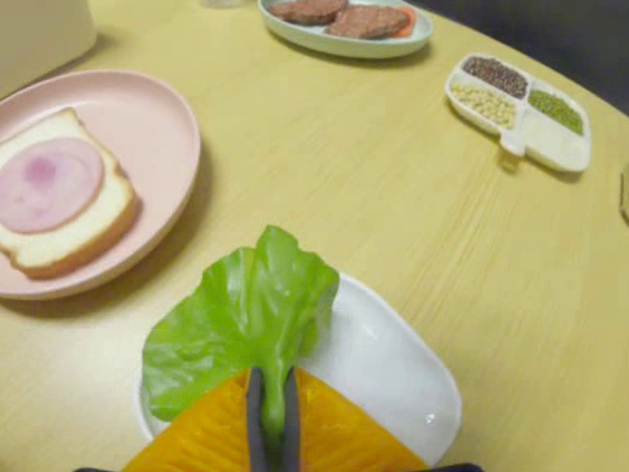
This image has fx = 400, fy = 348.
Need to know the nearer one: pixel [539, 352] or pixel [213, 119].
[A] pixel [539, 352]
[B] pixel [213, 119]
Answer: A
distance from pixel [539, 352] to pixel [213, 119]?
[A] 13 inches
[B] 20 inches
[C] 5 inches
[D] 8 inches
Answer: A
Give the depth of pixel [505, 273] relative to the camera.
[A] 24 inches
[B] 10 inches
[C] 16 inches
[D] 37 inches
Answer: B
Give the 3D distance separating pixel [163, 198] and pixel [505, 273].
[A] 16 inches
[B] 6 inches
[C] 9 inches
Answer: C
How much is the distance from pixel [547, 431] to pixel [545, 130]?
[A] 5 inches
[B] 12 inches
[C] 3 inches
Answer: B
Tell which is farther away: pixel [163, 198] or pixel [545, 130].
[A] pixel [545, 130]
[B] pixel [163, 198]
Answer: A
